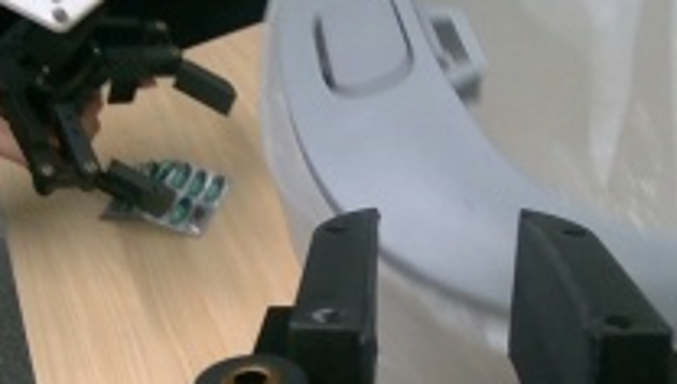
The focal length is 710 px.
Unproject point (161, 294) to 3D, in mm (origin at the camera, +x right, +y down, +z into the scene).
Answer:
(-110, 65, 448)

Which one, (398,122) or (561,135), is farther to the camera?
(561,135)

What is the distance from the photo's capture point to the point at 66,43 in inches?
15.85

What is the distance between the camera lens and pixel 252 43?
63.1cm

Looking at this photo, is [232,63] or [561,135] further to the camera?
[232,63]

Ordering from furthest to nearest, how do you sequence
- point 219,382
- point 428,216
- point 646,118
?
point 646,118 → point 428,216 → point 219,382

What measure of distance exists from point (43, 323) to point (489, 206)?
38.5 centimetres

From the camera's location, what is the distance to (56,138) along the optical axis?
408 millimetres

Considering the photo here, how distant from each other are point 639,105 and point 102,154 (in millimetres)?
408

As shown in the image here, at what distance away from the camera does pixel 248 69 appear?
0.605m

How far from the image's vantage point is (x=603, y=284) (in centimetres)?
7.8

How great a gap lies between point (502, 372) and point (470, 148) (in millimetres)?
44

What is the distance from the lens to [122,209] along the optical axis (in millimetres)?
505

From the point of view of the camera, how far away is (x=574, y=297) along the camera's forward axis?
76 millimetres

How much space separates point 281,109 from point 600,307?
0.110 m

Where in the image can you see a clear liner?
(665, 69)

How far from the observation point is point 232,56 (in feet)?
2.038

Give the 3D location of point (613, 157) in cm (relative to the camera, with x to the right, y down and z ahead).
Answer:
(11.3, -1.4, 28.4)
